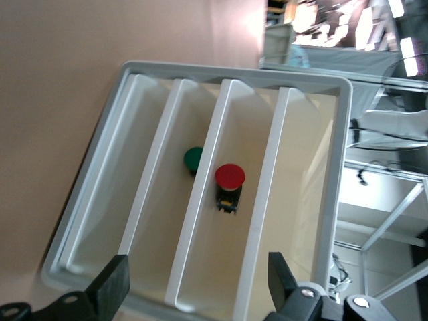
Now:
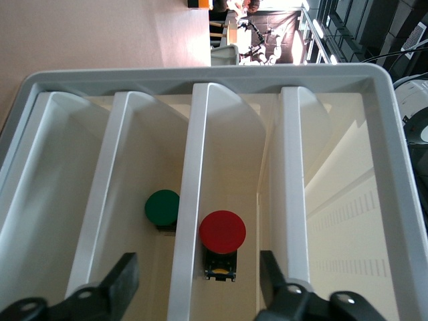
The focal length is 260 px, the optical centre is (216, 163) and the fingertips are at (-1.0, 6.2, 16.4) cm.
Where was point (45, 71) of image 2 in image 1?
[134, 60]
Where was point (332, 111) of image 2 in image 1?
[320, 106]
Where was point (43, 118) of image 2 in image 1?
[130, 92]
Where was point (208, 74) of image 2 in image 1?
[234, 73]
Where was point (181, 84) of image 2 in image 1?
[216, 77]
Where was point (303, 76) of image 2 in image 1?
[294, 81]
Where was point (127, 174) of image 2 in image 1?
[175, 132]
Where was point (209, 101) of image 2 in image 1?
[231, 92]
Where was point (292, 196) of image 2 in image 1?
[267, 163]
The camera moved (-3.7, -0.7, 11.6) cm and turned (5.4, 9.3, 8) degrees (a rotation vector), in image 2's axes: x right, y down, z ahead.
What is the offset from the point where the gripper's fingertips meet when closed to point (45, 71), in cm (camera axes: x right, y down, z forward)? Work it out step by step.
Same point in image 1: (134, 60)
Lens distortion: small
Without the rotation = (134, 60) rotated by (-5.4, -9.3, -8) degrees = (75, 97)
Disparity in x = 75 - 45 = 30 px
Pixels from centre = 75 - 216 = -141 px
Depth = (focal length · move right - pixels from centre · move ahead) / disparity = (260 · (-3.7) - (-141) · 11.6) / 30 = (-962 - (-1635.6)) / 30 = 673.6 / 30 = 22.5 cm
Right of the camera ≈ -14.9 cm
Down from the camera ≈ -8.1 cm
From the fingertips = (right, down, depth) - fingertips = (-14.9, -8.1, 22.5) - (-1.0, 6.2, 16.4) = (-13.9, -14.3, 6.1) cm
Between the fingers? no
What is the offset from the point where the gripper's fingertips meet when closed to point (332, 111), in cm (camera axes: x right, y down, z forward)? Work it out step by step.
Same point in image 1: (320, 106)
Lens distortion: small
Without the rotation = (320, 106) rotated by (-5.4, -9.3, -8) degrees = (266, 123)
Disparity in x = 266 - 332 = -66 px
Pixels from centre = 266 - 216 = 50 px
Depth = (focal length · move right - pixels from centre · move ahead) / disparity = (260 · (-3.7) - 50 · 11.6) / (-66) = (-962 - 580) / (-66) = -1542 / (-66) = 23.4 cm
Right of the camera = (x - centre x) · depth / focal length = (332 - 216) · 23.4 / 260 = 10.4 cm
Down from the camera = (y - centre y) · depth / focal length = (111 - 163) · 23.4 / 260 = -4.7 cm
From the fingertips = (right, down, depth) - fingertips = (10.4, -4.7, 23.4) - (-1.0, 6.2, 16.4) = (11.4, -10.9, 7.0) cm
Between the fingers? no
